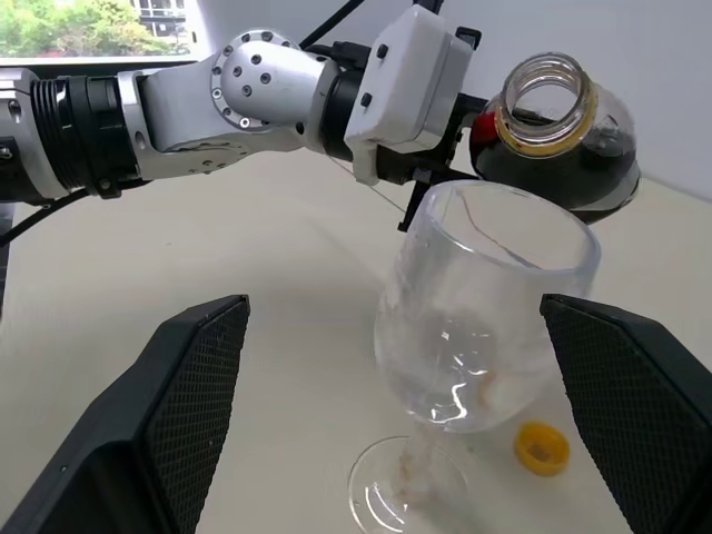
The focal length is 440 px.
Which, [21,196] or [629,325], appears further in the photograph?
[21,196]

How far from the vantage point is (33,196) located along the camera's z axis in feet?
0.783

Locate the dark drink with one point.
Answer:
[562, 177]

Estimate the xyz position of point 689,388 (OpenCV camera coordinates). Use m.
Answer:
(0.048, 0.017, 0.062)

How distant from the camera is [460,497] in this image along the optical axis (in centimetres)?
25.3

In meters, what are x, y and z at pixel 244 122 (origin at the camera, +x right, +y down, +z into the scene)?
(-0.060, -0.082, 0.240)

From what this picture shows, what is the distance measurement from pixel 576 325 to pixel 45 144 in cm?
25.9

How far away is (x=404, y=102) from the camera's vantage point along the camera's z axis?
177mm

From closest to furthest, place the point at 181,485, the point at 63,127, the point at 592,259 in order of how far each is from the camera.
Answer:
1. the point at 181,485
2. the point at 592,259
3. the point at 63,127

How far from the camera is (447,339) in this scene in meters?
0.152

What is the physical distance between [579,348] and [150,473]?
81 mm

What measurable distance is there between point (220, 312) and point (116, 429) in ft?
0.107

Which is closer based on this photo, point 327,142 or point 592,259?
point 592,259

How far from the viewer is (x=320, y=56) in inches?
9.49

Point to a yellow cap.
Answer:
(541,450)

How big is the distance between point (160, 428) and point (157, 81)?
0.234 meters

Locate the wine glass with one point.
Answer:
[480,324]

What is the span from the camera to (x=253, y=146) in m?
0.259

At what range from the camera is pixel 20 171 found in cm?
22.5

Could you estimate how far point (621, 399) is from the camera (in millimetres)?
74
